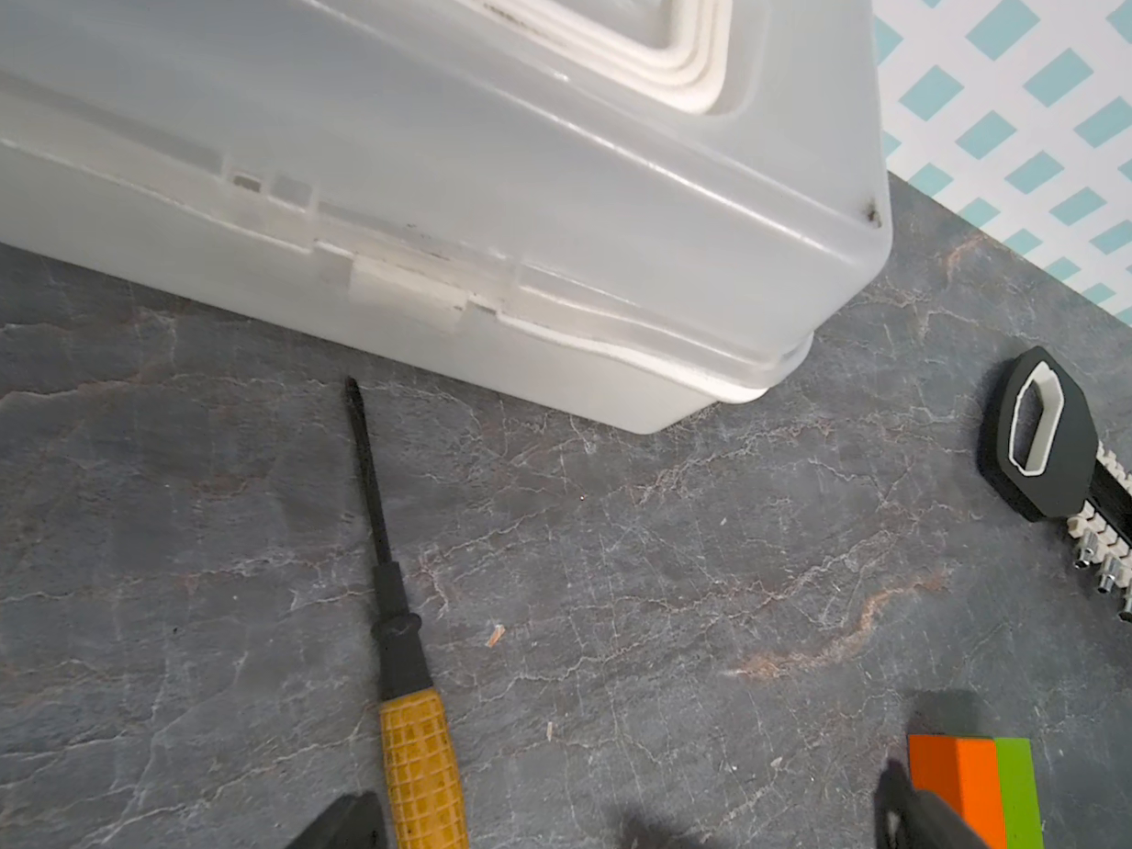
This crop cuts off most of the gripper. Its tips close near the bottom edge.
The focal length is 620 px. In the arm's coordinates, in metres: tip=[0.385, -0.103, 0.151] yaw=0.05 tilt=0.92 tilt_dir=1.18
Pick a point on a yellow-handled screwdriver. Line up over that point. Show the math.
Yellow-handled screwdriver: at (423, 776)
Going straight down, the gripper lands at: (442, 776)
Offset right in the picture ≈ -0.006 m
Offset up in the picture ≈ -0.001 m
Picture right, in the arm's axes = (cos(yaw), sin(yaw)) = (cos(0.05), sin(0.05)) = (0.999, 0.050)
Picture up, in the arm's axes = (-sin(yaw), cos(yaw)) = (-0.050, 0.999)
Move = offset right × picture right + offset up × picture up = -0.006 × (0.999, 0.050) + (-0.001) × (-0.050, 0.999) = (-0.006, -0.001) m
New position = tip + move = (0.385, -0.103) + (-0.006, -0.001) = (0.379, -0.104) m
Length of the move = √((-0.006)² + (-0.001)²) = 0.006 m
Lined up to begin with (within 0.02 m)? 0.006 < 0.02, so yes
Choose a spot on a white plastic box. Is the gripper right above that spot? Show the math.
White plastic box: at (533, 172)
Going straight down, the gripper lands at: (442, 776)
Offset right in the picture ≈ -0.013 m (as if seen from straight overhead; perspective puts the point's pixel right of the landing spot)
Offset up in the picture ≈ 0.131 m
Picture right, in the arm's axes = (cos(yaw), sin(yaw)) = (cos(0.05), sin(0.05)) = (0.999, 0.050)
Picture up, in the arm's axes = (-sin(yaw), cos(yaw)) = (-0.050, 0.999)
Move = offset right × picture right + offset up × picture up = -0.013 × (0.999, 0.050) + 0.131 × (-0.050, 0.999) = (-0.020, 0.130) m
New position = tip + move = (0.385, -0.103) + (-0.020, 0.130) = (0.365, 0.027) m
Length of the move = √((-0.020)² + 0.130²) = 0.132 m
Lined up (within 0.02 m)? 0.132 ≥ 0.02, so no
